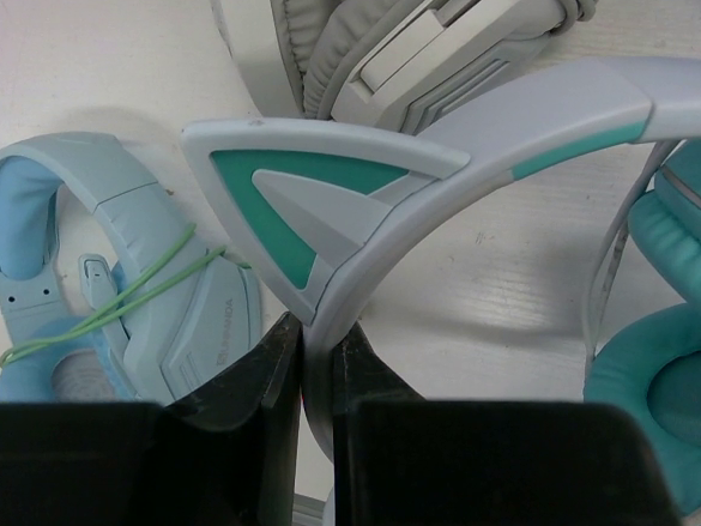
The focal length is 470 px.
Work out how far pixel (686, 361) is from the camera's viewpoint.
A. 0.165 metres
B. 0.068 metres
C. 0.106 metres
A.
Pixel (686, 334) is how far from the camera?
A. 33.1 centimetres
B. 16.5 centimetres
B.
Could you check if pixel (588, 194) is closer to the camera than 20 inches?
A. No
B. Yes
B.
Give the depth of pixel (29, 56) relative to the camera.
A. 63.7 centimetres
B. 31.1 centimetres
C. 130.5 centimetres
B.
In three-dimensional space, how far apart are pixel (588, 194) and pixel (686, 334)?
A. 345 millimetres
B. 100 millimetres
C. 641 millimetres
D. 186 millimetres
B.
